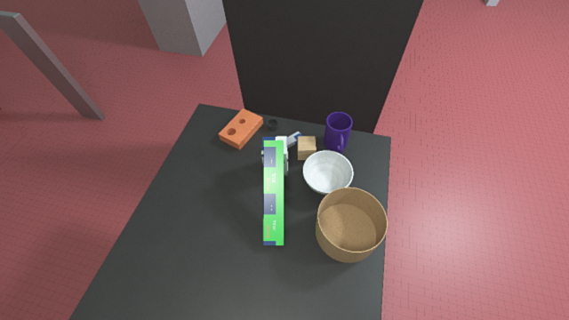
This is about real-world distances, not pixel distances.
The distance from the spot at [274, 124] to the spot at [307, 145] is 150 mm.
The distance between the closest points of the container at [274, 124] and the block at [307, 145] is 86 mm.
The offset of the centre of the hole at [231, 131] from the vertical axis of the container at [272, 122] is 122 mm.
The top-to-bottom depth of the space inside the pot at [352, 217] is 83 mm.
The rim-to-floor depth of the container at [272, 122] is 15 mm.
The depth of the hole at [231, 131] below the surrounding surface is 24 mm.
